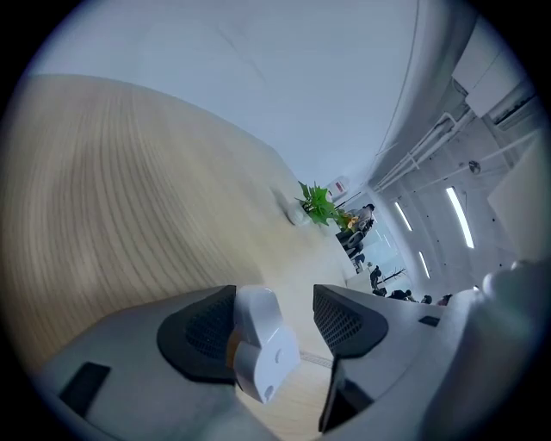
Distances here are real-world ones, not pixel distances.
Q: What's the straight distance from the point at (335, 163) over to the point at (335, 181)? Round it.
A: 0.8 m
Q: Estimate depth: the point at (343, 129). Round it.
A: 1.0 m
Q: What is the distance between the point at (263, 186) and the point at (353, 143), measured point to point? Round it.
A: 1.7 m
